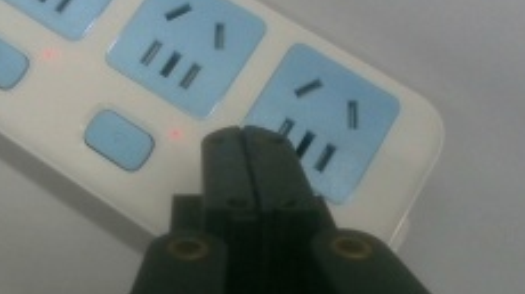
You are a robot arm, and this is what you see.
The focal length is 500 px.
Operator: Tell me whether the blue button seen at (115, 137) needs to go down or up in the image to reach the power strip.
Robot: up
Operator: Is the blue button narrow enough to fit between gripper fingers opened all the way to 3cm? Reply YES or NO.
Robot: YES
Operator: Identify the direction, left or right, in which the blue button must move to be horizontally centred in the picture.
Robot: right
